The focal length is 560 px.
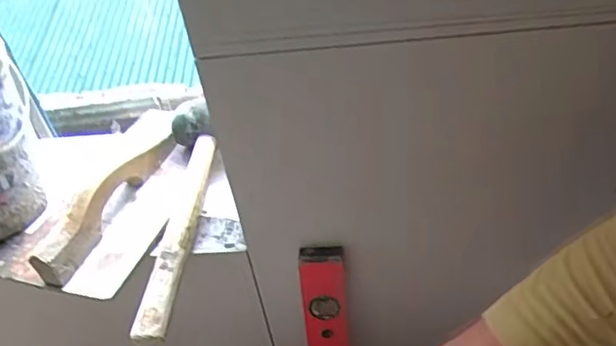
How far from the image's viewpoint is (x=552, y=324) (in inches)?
14.50

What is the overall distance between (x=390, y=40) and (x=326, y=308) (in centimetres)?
32.2

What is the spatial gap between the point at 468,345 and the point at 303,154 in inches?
9.71

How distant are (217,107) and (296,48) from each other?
98mm

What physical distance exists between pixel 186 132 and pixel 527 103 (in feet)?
1.386

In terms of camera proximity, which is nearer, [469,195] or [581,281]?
[581,281]

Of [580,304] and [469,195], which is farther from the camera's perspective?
[469,195]

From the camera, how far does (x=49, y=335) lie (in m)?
1.133

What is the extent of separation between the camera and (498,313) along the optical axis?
39.0 cm

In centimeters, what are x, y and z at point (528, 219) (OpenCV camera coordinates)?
(23.8, 5.0, 60.4)

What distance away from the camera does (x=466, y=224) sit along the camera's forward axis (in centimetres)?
61.4

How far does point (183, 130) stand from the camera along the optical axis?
2.409ft

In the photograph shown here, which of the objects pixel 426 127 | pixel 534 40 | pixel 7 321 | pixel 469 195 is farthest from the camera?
pixel 7 321

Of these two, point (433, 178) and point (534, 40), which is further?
point (433, 178)

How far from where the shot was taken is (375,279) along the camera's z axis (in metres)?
0.648

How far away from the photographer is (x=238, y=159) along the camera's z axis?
1.809ft

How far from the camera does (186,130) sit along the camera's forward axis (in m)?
0.732

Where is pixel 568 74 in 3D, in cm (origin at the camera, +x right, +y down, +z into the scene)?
(22.1, -8.4, 47.5)

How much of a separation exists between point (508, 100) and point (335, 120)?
15.7cm

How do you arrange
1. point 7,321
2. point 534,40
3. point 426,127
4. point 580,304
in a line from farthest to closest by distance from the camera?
point 7,321 → point 426,127 → point 534,40 → point 580,304

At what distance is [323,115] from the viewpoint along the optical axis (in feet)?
1.717

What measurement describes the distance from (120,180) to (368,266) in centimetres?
31.7

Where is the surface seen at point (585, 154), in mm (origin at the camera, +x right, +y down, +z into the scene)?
(266, -18, 535)
